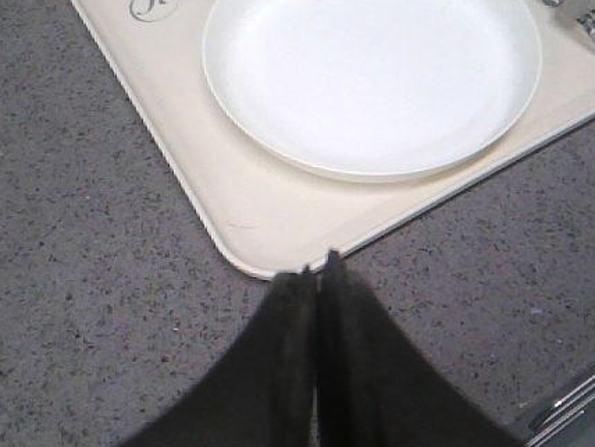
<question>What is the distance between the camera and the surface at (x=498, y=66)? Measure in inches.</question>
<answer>14.5 inches</answer>
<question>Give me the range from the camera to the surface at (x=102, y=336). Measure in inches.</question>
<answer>12.0 inches</answer>
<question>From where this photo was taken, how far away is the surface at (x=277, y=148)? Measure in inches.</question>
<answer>13.2 inches</answer>
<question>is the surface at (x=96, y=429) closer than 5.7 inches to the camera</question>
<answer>no</answer>
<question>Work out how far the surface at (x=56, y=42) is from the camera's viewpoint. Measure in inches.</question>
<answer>15.8 inches</answer>
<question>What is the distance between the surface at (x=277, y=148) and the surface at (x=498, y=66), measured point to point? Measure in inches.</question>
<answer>5.3 inches</answer>
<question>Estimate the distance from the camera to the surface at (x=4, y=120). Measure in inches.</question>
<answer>14.6 inches</answer>
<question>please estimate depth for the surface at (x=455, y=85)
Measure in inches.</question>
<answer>14.3 inches</answer>
